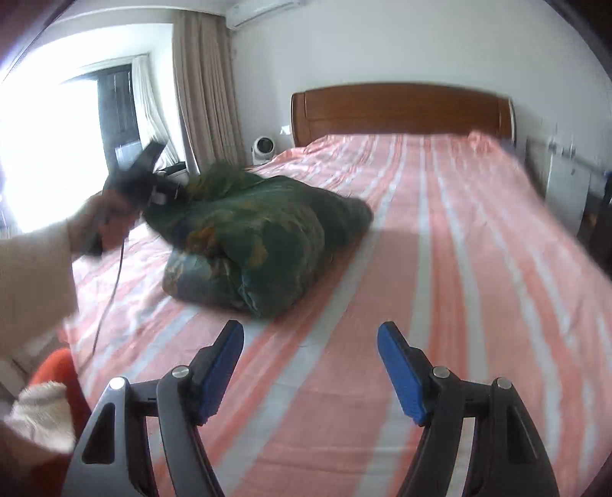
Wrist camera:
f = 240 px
camera distance: the spot at pixel (137, 171) less than the bed at pixel (459, 267)? Answer yes or no. -> yes
Compute the depth of the wooden headboard at pixel (402, 111) in camera coordinates. Use cm. Round it. Digits only. -> 150
Is the spot at pixel (464, 210) at a shallower depth than the green floral quilt at pixel (260, 244)? Answer yes or no. -> no
From the camera, how far is the spot at pixel (174, 148)? Use cm. Round it. Digits only. -> 227
What's the camera's distance to the spot at pixel (166, 156)? Use cm. Round it. Digits only. -> 235
Who is nearer to the camera, the spot at pixel (432, 391) or the spot at pixel (427, 203)? -> spot at pixel (432, 391)
